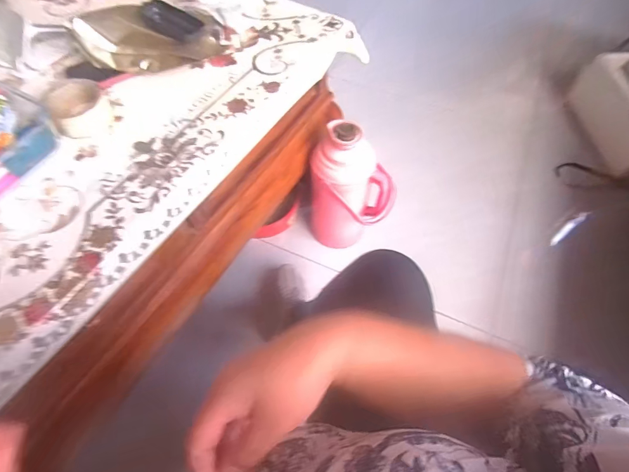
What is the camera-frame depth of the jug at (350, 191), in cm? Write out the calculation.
Opposite edges: (343, 119), (343, 248)
True size parallel to the image plane ≈ 32.6 cm
Size in the image = 248 − 119 = 129 px
Focal length ≈ 360 px
Distance = focal length × true size / size in the image = 360 × 32.6 / 129 = 91.0 cm
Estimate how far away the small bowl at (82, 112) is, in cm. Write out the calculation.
Opposite edges: (44, 107), (112, 107)
True size parallel to the image plane ≈ 10.6 cm
Size in the image = 112 − 44 = 68 px
Distance = focal length × true size / size in the image = 360 × 10.6 / 68 = 56.1 cm
